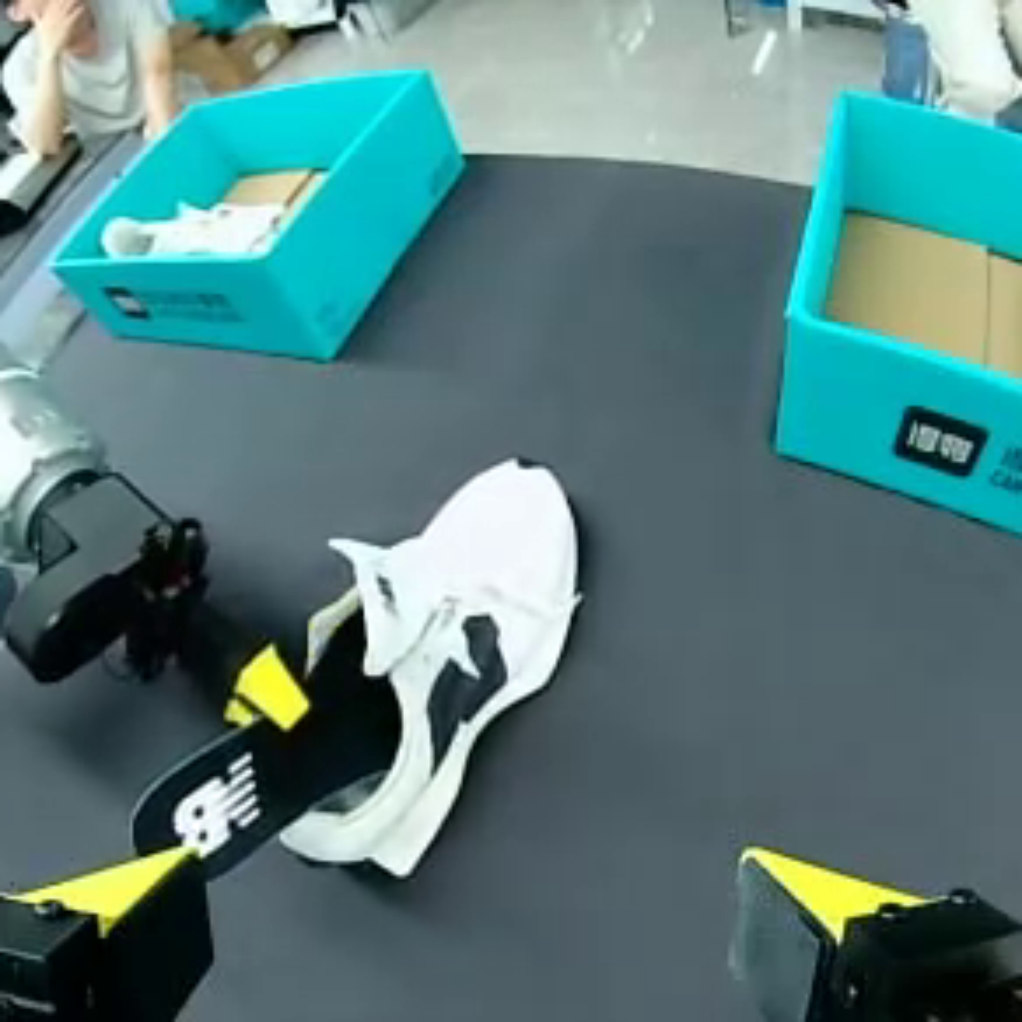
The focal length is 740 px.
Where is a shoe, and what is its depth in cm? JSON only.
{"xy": [463, 607], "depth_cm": 42.7}
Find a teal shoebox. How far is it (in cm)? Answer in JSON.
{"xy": [376, 138], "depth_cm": 58.3}
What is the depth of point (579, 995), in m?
0.39
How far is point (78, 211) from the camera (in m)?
1.17
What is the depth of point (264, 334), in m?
0.65
